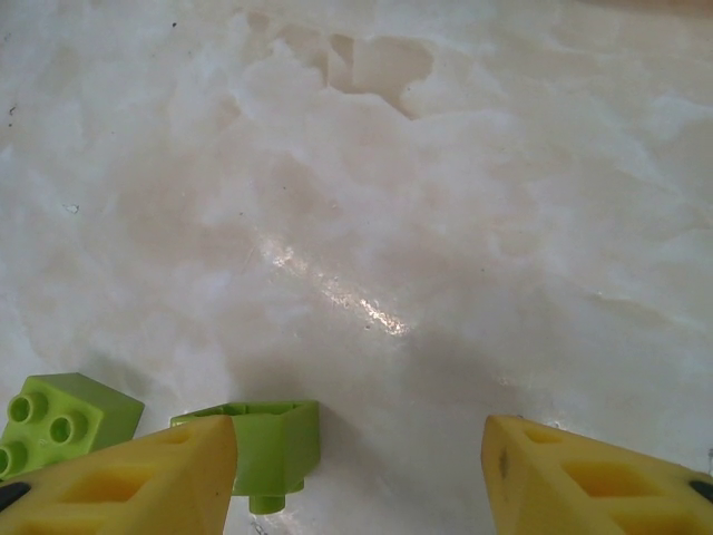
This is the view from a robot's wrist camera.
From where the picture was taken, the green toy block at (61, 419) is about 13.1 centimeters away.
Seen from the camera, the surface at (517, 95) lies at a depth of 14.3 centimeters.
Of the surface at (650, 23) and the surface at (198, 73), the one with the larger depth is the surface at (198, 73).
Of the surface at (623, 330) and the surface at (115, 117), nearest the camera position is the surface at (623, 330).
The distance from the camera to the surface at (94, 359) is 15.7 centimeters.
